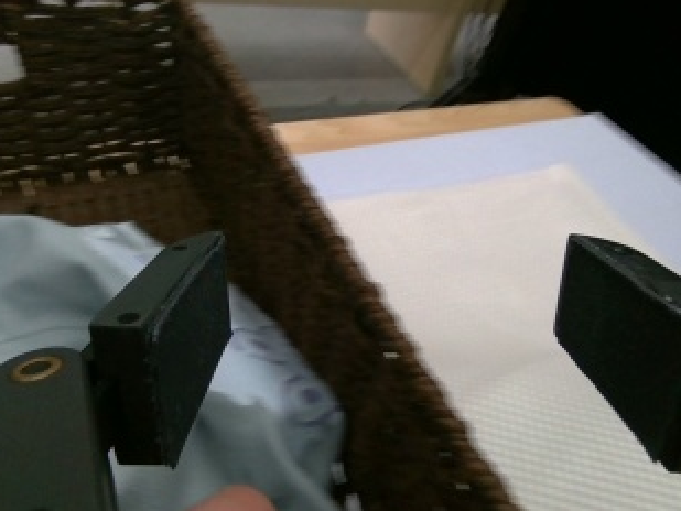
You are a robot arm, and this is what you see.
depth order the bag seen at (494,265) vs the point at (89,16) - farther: The bag seen at (494,265).
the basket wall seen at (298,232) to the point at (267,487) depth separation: 3 cm.
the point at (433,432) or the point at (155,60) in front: The point at (433,432).
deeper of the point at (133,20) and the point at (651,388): The point at (133,20).
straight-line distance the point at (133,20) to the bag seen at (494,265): 29 cm.
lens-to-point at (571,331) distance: 10 cm.
